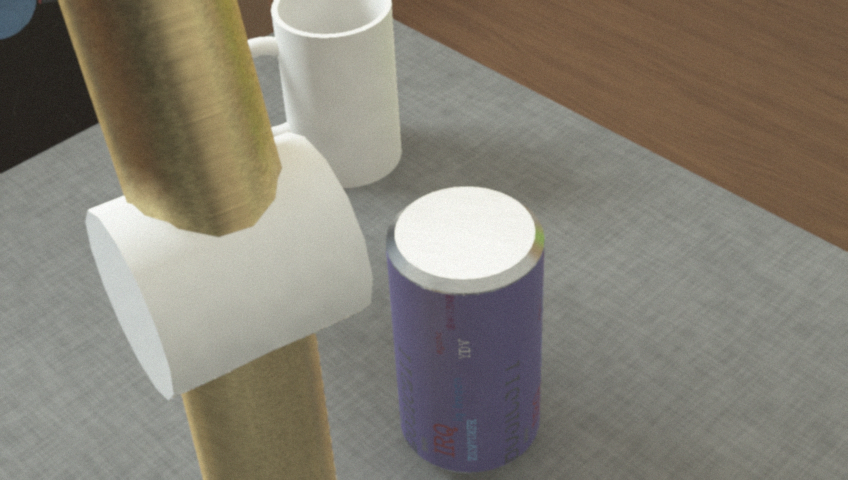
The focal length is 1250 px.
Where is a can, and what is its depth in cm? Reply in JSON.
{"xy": [467, 326], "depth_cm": 50.9}
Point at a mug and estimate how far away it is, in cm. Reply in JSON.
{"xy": [339, 82], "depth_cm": 68.9}
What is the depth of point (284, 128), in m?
0.735
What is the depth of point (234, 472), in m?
0.435
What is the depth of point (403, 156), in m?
0.759
